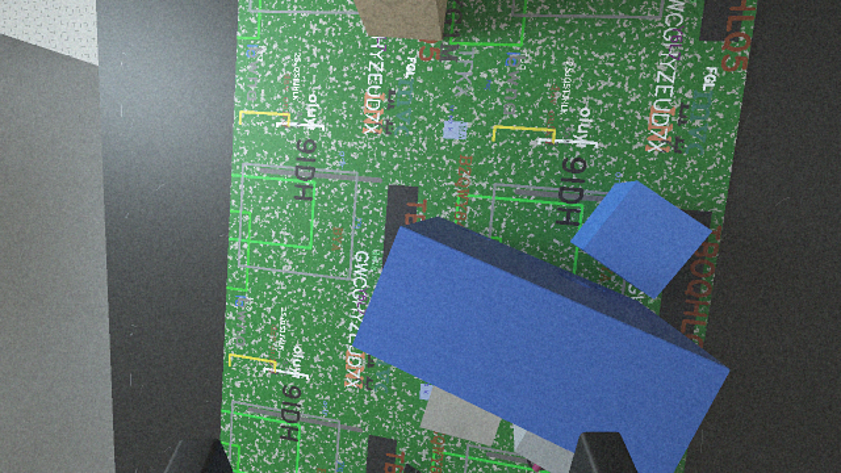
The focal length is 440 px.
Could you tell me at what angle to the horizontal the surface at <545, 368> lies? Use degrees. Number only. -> 0
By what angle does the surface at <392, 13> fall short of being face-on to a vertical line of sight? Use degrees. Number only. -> 76
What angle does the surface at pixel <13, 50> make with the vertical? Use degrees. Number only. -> 0
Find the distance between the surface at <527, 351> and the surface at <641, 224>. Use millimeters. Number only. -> 102
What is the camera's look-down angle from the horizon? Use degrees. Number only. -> 79
